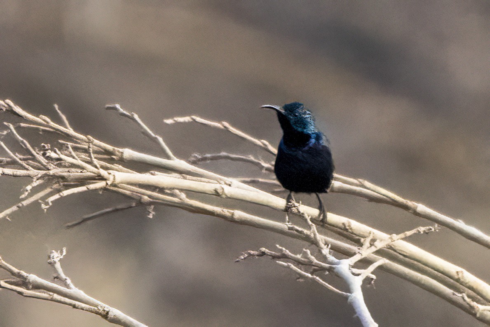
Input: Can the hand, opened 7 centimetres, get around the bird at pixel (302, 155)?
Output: yes
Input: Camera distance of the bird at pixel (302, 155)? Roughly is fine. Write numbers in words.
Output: forty-three centimetres
